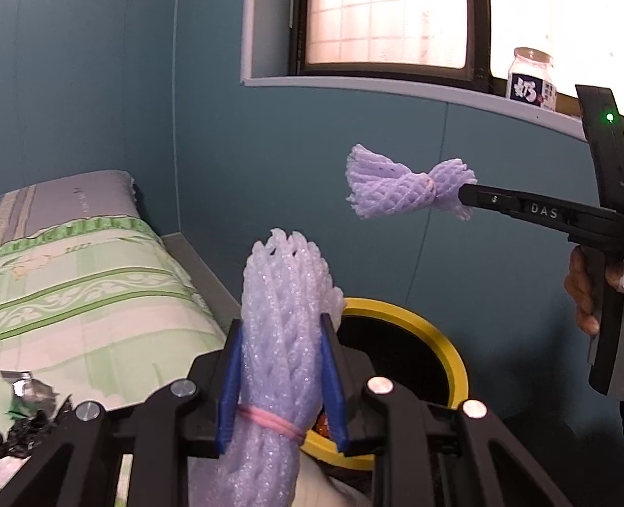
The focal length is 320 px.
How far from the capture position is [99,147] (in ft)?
4.174

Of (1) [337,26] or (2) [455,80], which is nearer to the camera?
(2) [455,80]

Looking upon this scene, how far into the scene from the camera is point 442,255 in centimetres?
50.5

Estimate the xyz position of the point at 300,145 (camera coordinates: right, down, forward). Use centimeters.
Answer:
(-2.5, -26.0, 73.0)

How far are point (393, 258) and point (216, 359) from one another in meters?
0.538

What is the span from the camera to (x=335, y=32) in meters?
0.753

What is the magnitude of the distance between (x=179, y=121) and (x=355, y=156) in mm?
1482

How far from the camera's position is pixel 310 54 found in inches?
33.69

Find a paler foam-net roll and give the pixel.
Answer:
(279, 337)

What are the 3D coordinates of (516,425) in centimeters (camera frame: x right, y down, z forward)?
(37.8, 30.7, 42.0)

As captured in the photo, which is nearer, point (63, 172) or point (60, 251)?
point (60, 251)

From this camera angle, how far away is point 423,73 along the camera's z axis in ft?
1.940

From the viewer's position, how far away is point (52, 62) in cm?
90.3

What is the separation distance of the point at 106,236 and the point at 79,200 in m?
0.511

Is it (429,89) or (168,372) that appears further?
(429,89)

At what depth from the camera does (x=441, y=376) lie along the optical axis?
397mm

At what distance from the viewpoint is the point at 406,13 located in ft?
1.880

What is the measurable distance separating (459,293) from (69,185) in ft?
4.823
